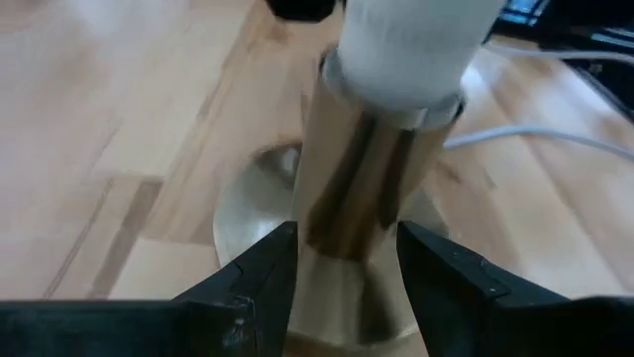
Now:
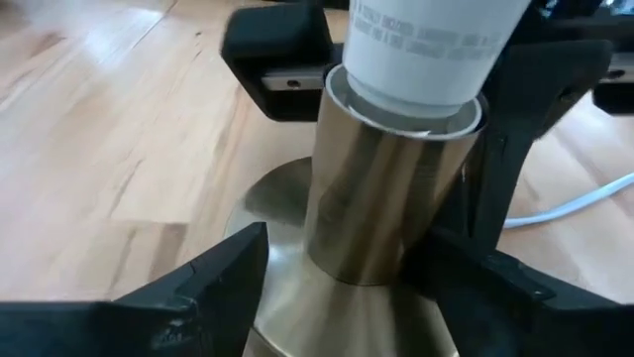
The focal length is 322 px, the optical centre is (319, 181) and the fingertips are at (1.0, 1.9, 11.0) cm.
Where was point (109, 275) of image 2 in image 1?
[84, 221]
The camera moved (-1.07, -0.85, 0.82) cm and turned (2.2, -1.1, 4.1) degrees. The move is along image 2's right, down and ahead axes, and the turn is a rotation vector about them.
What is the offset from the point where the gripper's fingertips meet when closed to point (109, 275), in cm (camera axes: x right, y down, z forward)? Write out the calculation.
In image 1: (84, 221)
Lens distortion: small
Without the rotation = (84, 221) rotated by (-2.2, 1.1, -4.1) degrees = (96, 249)
Disparity in y = 249 - 275 = -26 px
Pixels from centre = 249 - 181 = 68 px
Depth = (focal length · move down - pixels from centre · move ahead) / disparity = (322 · (-0.85) - 68 · 0.82) / (-26) = (-273.7 - 55.76) / (-26) = -329.46 / (-26) = 12.7 cm
Right of the camera = (x - centre x) · depth / focal length = (109 - 319) · 12.7 / 322 = -8.3 cm
Down from the camera = (y - centre y) · depth / focal length = (275 - 181) · 12.7 / 322 = 3.7 cm
From the fingertips = (right, down, depth) - fingertips = (-8.3, 3.7, 12.7) - (1.0, 1.9, 11.0) = (-9.3, 1.8, 1.7) cm
Is that point where the fingertips would close? no
